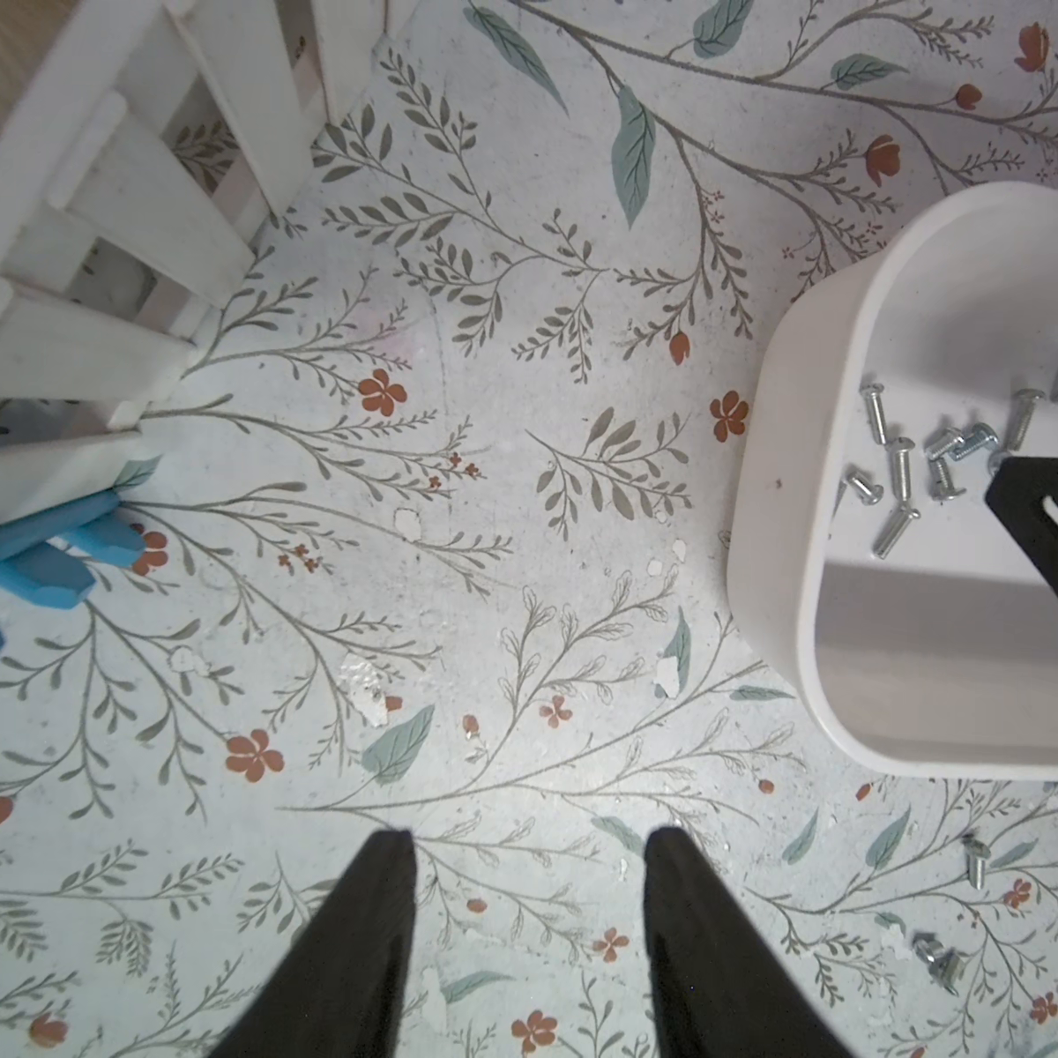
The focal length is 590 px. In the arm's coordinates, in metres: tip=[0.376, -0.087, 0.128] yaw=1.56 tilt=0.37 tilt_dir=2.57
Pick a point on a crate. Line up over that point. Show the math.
Crate: pixel (34, 301)
Spot straight below the gripper: (472, 620)
Gap right in the image ≈ -0.078 m
Gap up in the image ≈ 0.084 m
Image right, in the arm's axes = (cos(yaw), sin(yaw)) = (cos(1.56), sin(1.56)) = (0.011, 1.000)
Image up, in the arm's axes = (-sin(yaw), cos(yaw)) = (-1.000, 0.011)
Move = gap right × image right + gap up × image up = -0.078 × (0.011, 1.000) + 0.084 × (-1.000, 0.011) = (-0.085, -0.077) m
Target = tip + move = (0.376, -0.087) + (-0.085, -0.077) = (0.291, -0.164) m
Length of the move = √((-0.085)² + (-0.077)²) = 0.115 m
Lined up already (within 0.02 m)? 0.115 ≥ 0.02, so no
